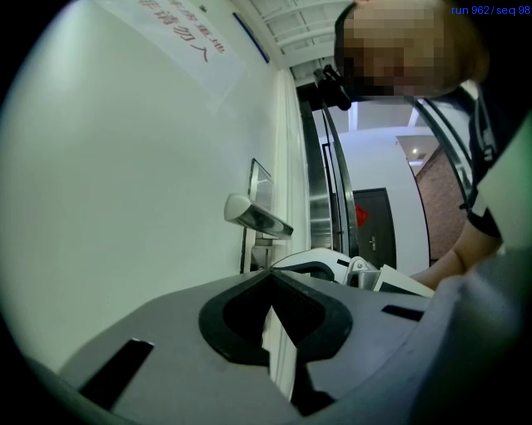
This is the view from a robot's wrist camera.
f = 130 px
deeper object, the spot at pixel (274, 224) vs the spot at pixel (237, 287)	the spot at pixel (274, 224)
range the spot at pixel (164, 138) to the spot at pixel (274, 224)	13.6 cm
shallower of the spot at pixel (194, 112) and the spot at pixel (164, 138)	the spot at pixel (164, 138)
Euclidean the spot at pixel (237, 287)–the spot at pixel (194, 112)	18.5 cm
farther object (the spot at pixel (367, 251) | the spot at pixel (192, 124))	the spot at pixel (367, 251)
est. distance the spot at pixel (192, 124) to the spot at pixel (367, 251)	306.0 cm
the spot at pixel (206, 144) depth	13.2 cm
